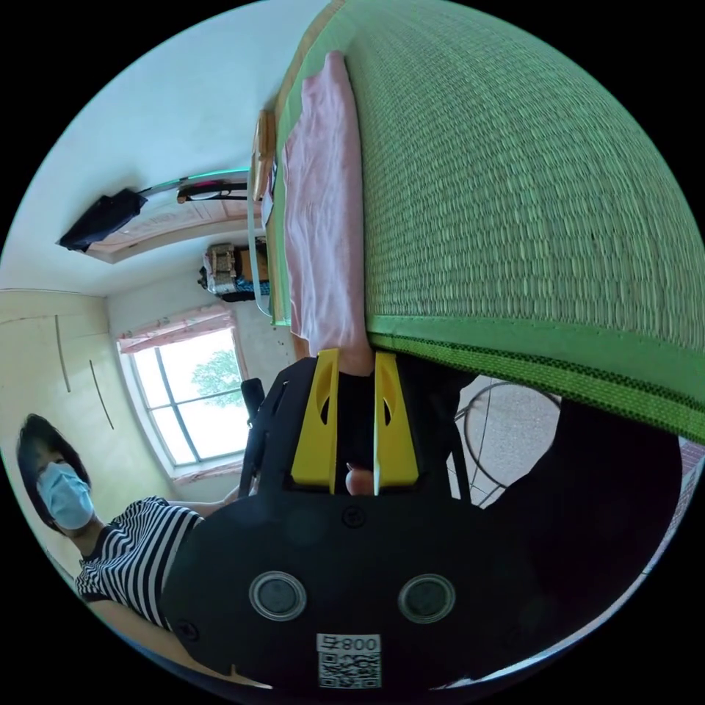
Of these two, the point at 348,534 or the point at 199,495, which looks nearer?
the point at 348,534

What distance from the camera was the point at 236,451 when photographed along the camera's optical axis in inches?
172.86

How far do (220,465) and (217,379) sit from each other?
2.113 metres

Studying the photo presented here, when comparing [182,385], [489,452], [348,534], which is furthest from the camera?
[182,385]

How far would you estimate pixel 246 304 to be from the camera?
3.648 m

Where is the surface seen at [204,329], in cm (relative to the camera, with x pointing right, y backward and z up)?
(-301.9, -343.1, 59.8)

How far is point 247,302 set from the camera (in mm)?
3637

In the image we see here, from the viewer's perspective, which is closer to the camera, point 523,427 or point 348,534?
point 348,534

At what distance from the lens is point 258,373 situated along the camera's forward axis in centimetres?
396.0

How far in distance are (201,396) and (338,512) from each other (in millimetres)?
5172

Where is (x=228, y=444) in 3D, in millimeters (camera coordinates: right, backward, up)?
(-3176, -4305, -2108)

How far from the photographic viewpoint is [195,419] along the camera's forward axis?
3.841 metres

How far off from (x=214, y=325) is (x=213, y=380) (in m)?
1.210

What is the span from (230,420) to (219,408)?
1.276ft

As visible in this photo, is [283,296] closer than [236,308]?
Yes

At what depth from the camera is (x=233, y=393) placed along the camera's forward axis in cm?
412.4

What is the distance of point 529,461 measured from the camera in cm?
71.2

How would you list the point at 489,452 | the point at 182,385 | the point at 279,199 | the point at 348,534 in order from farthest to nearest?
the point at 182,385 > the point at 489,452 > the point at 279,199 > the point at 348,534

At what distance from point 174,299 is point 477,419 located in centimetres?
481.9

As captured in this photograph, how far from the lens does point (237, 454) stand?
432.0 cm

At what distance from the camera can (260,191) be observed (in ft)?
3.089

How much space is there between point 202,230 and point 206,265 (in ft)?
1.938

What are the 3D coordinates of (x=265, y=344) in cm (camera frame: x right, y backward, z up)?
(-188.0, -401.2, 30.5)
